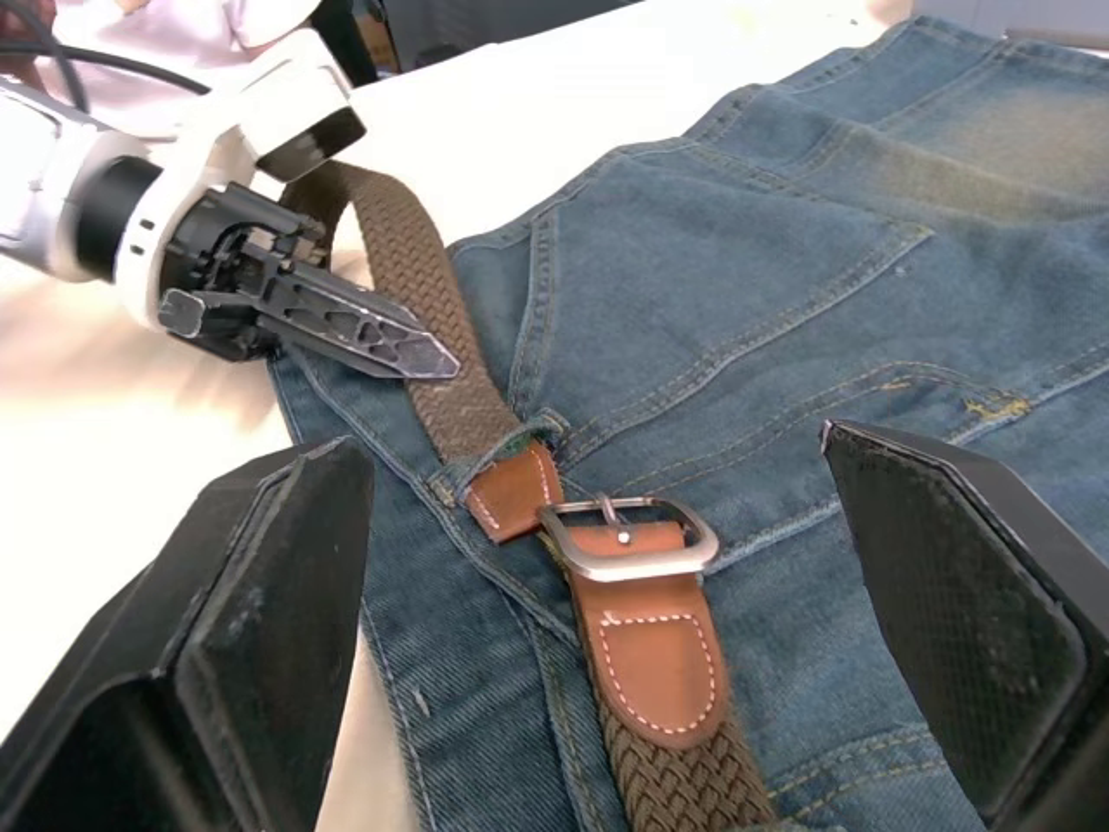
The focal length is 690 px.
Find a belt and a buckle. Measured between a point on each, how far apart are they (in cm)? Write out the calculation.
Belt: pixel (680, 754), depth ≈ 13.7 cm
Buckle: pixel (690, 559), depth ≈ 16.4 cm
Offset across the image ≈ 3.5 cm
Depth offset = 16.4 - 13.7 = 2.7 cm
Distance = √(offset across the image² + depth offset²) = √(3.5² + 2.7²) = 4.4 cm
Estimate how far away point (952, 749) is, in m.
0.072
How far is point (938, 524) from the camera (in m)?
0.073
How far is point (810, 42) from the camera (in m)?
0.519
